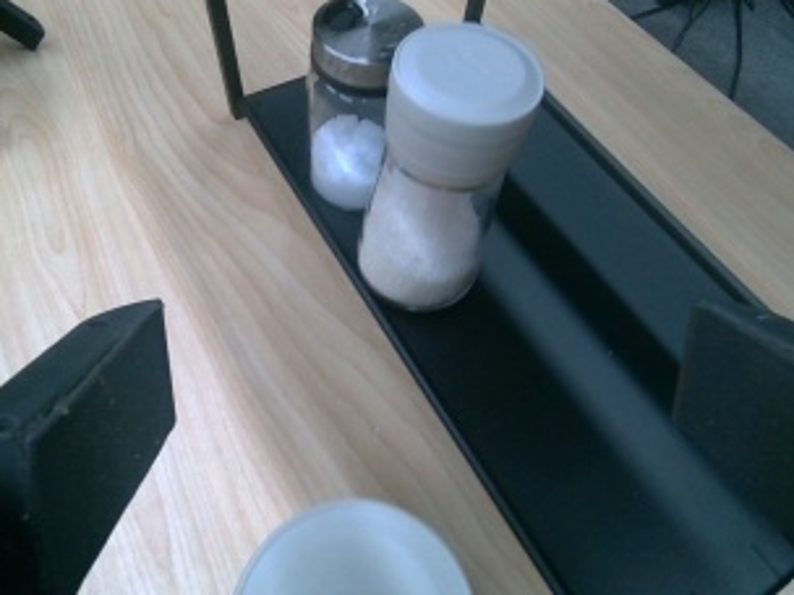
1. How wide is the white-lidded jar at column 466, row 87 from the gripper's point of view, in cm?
5.1 cm.
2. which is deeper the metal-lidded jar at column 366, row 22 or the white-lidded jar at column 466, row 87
The metal-lidded jar.
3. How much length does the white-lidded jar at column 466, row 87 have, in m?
0.142 m.
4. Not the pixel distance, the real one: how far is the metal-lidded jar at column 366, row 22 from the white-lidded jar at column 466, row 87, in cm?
9.5 cm.
